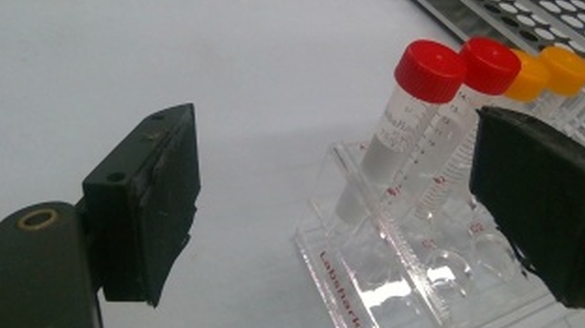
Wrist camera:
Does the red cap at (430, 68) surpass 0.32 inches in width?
Yes.
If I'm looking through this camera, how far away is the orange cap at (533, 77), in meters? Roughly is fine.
0.15 meters.
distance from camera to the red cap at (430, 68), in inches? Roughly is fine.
5 inches.
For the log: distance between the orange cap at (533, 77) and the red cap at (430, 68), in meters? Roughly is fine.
0.05 meters.
